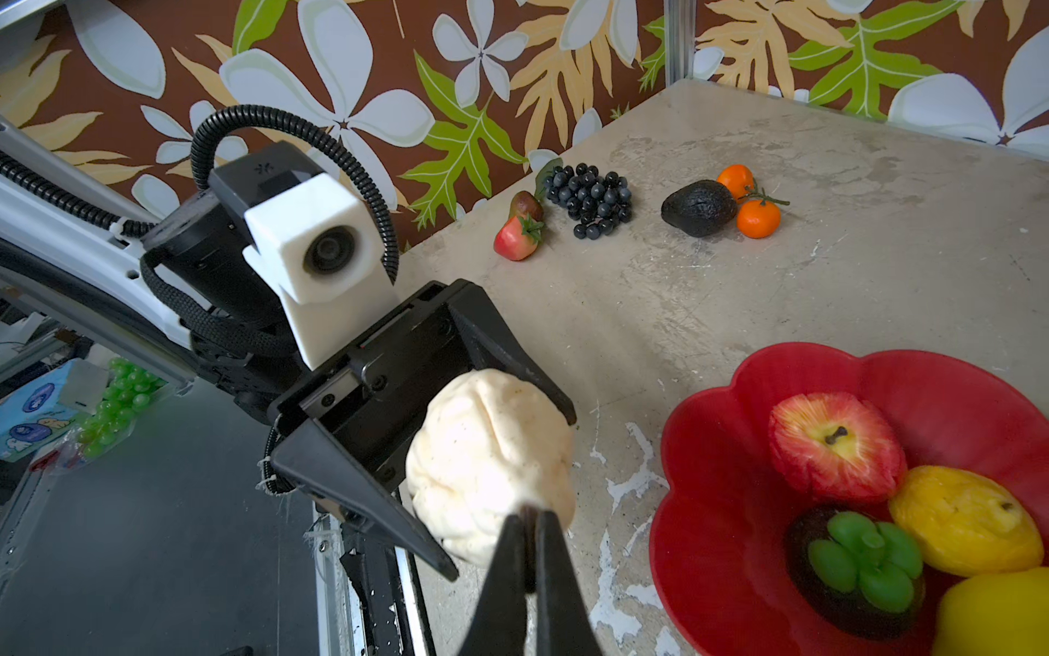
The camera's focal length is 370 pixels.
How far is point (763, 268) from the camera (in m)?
0.390
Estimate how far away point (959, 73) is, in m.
0.413
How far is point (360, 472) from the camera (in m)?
0.135
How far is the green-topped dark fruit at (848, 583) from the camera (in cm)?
19.3
